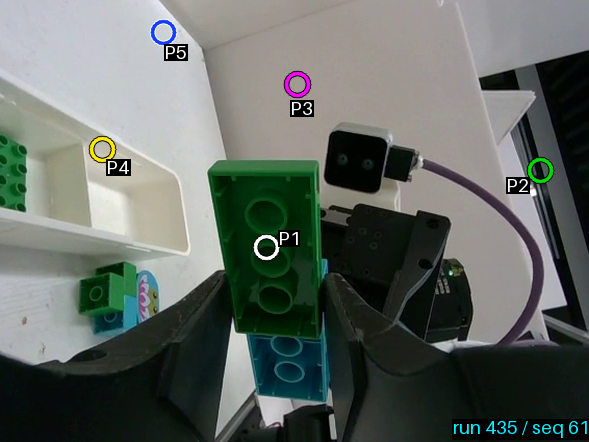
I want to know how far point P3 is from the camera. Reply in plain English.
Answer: Approximately 90.1 cm.
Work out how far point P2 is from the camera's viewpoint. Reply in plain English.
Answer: Somewhere near 371.8 cm.
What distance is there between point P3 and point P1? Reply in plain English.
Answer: Approximately 82.4 cm.
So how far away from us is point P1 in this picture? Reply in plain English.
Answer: Close to 13.6 cm.
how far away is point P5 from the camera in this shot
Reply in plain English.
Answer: 70.7 cm or so.
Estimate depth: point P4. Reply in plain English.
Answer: Estimated at 36.6 cm.
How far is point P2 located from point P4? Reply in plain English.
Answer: approx 416.8 cm
